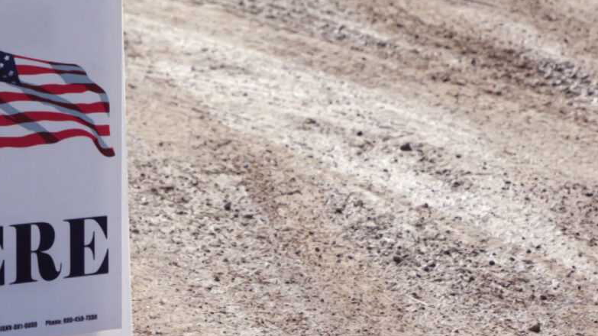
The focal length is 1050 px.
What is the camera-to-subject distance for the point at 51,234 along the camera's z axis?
370 centimetres

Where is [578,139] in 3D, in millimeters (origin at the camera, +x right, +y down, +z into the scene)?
(1724, -181, 6597)

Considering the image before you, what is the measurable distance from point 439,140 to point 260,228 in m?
1.59

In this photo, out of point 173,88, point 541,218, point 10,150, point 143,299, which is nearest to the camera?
point 10,150

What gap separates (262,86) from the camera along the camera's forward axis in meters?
7.03

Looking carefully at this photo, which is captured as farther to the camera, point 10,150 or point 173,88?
point 173,88

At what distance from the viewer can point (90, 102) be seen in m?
3.63

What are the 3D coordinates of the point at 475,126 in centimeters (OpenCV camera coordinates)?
(110, -26, 665)

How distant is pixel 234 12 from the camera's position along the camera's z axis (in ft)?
26.6

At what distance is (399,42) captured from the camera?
778 centimetres

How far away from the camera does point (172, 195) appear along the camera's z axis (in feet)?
18.4

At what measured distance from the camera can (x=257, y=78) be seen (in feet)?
23.4

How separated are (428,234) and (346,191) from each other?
584 millimetres

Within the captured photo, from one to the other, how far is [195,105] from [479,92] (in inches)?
76.1

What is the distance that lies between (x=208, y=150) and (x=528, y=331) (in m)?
2.22

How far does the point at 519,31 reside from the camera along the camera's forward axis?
8.00m

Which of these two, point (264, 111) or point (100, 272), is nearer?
point (100, 272)

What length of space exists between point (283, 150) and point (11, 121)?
2821 mm

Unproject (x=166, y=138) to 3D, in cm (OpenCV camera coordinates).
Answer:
(-79, -17, 621)

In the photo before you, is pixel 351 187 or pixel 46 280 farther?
pixel 351 187

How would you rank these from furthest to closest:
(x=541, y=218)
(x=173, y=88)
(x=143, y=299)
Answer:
(x=173, y=88)
(x=541, y=218)
(x=143, y=299)

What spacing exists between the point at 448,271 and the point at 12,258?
2294mm

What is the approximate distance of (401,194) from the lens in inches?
229
